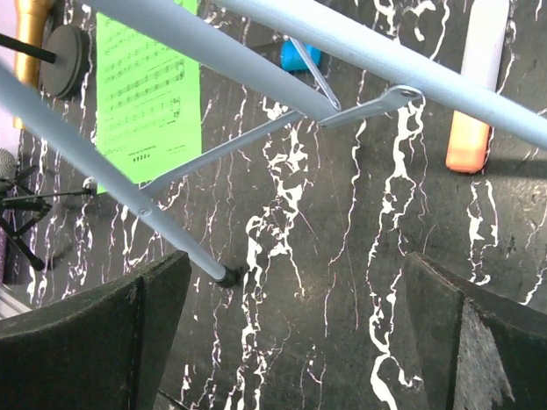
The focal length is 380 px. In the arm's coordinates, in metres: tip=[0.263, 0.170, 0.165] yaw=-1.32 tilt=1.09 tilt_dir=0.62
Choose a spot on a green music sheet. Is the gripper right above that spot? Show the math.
Green music sheet: at (149, 131)
Where the gripper would land: (421, 255)
Gap right in the picture ≈ -0.323 m
Gap up in the picture ≈ 0.149 m
Picture right, in the arm's axes = (cos(yaw), sin(yaw)) = (cos(-1.32), sin(-1.32)) = (0.248, -0.969)
Picture up, in the arm's axes = (-sin(yaw), cos(yaw)) = (0.969, 0.248)
Move = gap right × picture right + gap up × picture up = -0.323 × (0.248, -0.969) + 0.149 × (0.969, 0.248) = (0.064, 0.350) m
New position = tip + move = (0.263, 0.170) + (0.064, 0.350) = (0.327, 0.520) m
Length of the move = √(0.064² + 0.350²) = 0.356 m
Lined up (within 0.02 m)? 0.356 ≥ 0.02, so no
